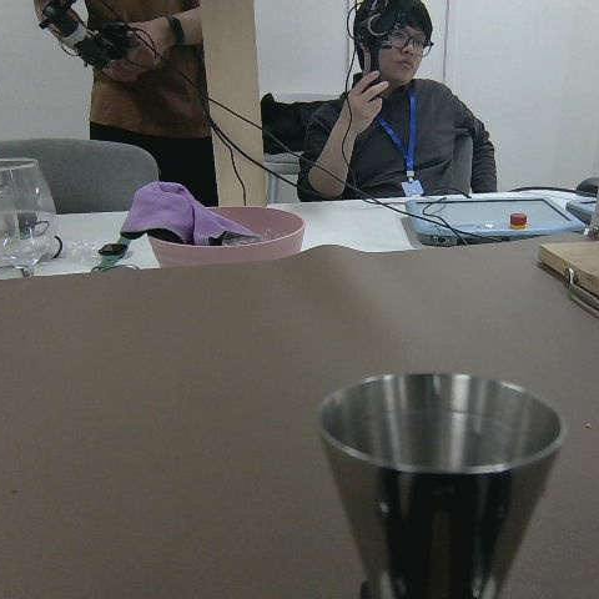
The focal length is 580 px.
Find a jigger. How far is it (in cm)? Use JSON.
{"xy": [441, 458], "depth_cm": 20.5}
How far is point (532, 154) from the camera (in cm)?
271.3
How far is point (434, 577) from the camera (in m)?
0.167
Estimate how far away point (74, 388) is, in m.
0.365
